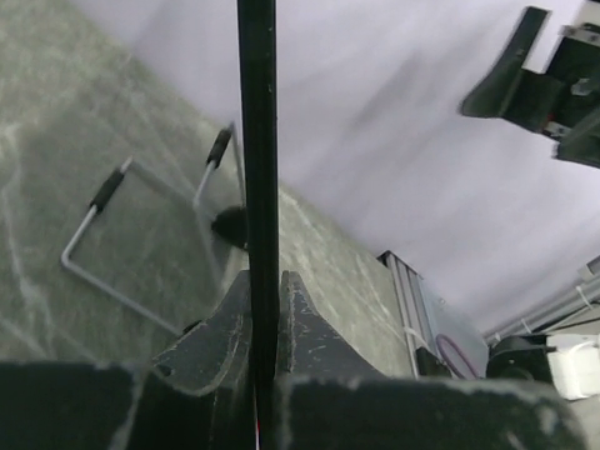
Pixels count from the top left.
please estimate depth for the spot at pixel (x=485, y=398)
about 1.3 inches
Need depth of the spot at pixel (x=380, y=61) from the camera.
about 24.6 inches
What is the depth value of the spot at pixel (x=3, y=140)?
about 14.0 inches
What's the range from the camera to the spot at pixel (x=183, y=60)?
about 24.1 inches
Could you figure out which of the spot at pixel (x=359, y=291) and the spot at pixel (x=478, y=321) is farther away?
the spot at pixel (x=478, y=321)
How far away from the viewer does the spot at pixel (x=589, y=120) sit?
about 14.4 inches
